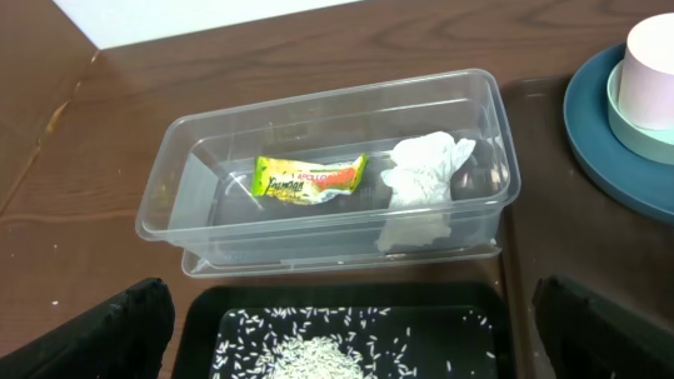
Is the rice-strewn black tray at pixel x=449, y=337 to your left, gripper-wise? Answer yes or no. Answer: No
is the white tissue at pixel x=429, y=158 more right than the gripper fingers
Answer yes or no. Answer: Yes
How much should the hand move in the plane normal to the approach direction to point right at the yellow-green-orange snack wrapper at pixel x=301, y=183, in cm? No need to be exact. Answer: Left: 5 cm, down: 14 cm
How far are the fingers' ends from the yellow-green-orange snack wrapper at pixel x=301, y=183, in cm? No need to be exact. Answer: 33 cm
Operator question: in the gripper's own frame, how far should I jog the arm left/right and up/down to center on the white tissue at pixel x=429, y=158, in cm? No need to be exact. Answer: Right: 8 cm, down: 10 cm
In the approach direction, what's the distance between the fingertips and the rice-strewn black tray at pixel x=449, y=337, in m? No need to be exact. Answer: 0.16 m
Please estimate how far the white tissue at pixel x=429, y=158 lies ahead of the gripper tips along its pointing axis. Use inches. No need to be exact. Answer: 11 in
